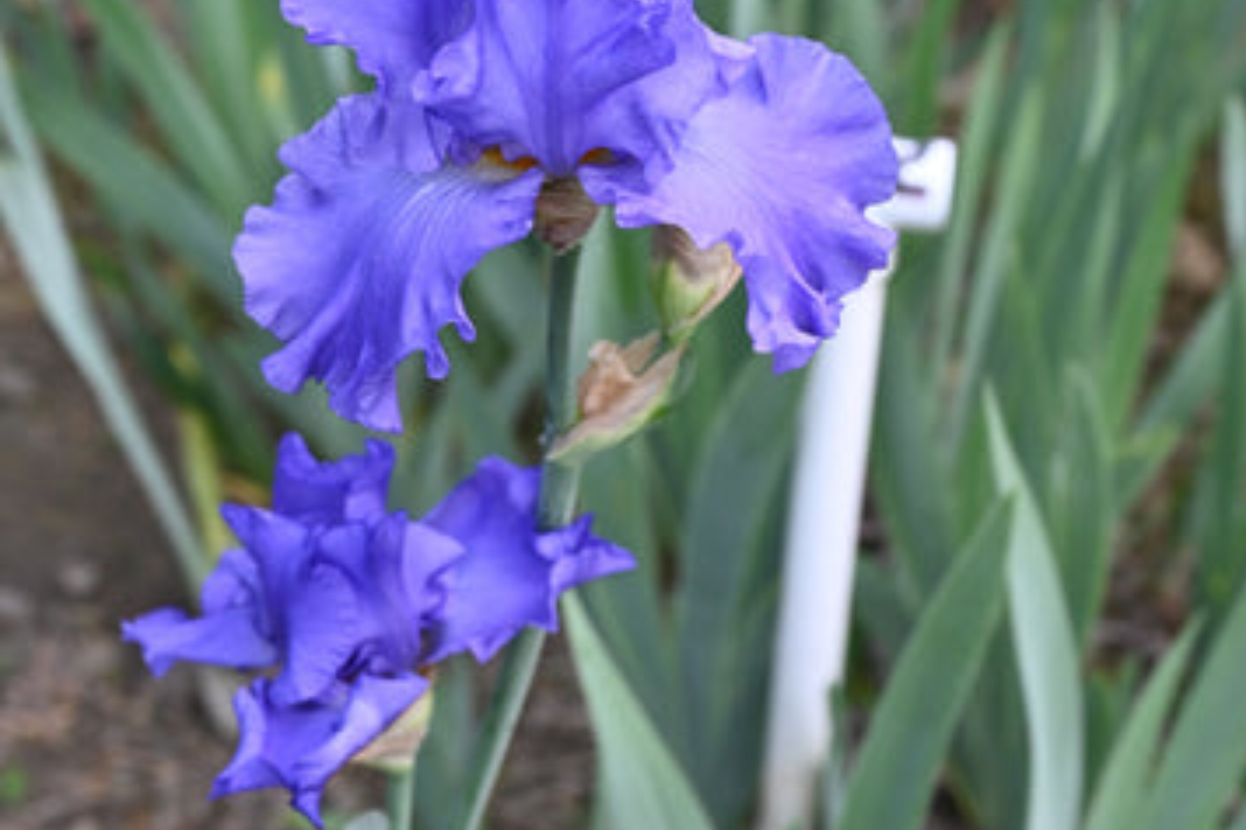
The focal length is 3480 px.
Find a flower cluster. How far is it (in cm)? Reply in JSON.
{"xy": [456, 183], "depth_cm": 99.9}
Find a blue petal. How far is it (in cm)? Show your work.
Position in the image: (372, 253)
Edges: (299, 386), (428, 124)
Size in pixels = sqrt((428 - 299)**2 + (386 - 124)**2) = 292 px
Physical size ~ 8.3 cm
Depth = focal length * physical size / size in pixels = 3480 * 8.3 / 292 = 98.9 cm
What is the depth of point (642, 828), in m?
1.425
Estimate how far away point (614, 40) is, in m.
0.980
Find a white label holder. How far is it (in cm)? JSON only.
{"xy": [834, 516], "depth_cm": 152.5}
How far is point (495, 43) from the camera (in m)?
0.984
